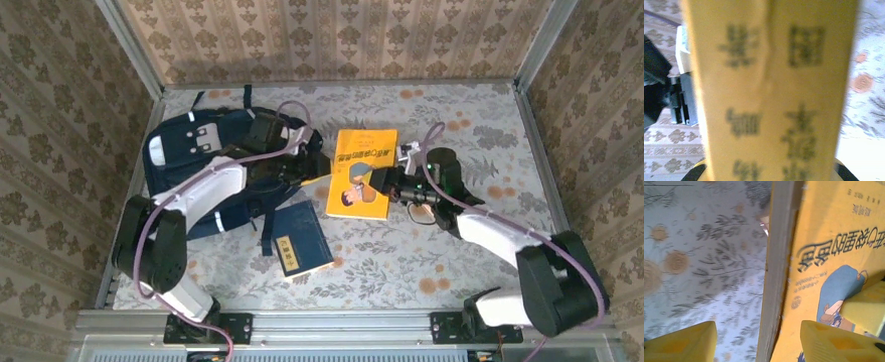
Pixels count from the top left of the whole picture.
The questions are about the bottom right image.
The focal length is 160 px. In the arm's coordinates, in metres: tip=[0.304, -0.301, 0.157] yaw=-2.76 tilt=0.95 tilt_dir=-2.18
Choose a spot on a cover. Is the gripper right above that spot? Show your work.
Cover: at (832, 248)
Going straight down, the gripper lands at: (667, 300)
Offset right in the picture ~ 0.043 m
Offset up in the picture ~ 0.047 m
Picture right, in the arm's axes = (cos(yaw), sin(yaw)) = (cos(-2.76), sin(-2.76)) = (-0.928, -0.372)
Picture up, in the arm's axes = (-sin(yaw), cos(yaw)) = (0.372, -0.928)
Move = offset right * picture right + offset up * picture up = 0.043 * (-0.928, -0.372) + 0.047 * (0.372, -0.928) = (-0.022, -0.060) m
New position = tip + move = (0.304, -0.301) + (-0.022, -0.060) = (0.282, -0.361) m
Distance to move = sqrt((-0.022)**2 + (-0.060)**2) = 0.064 m
Lined up (within 0.02 m)? 0.064 >= 0.02, so no
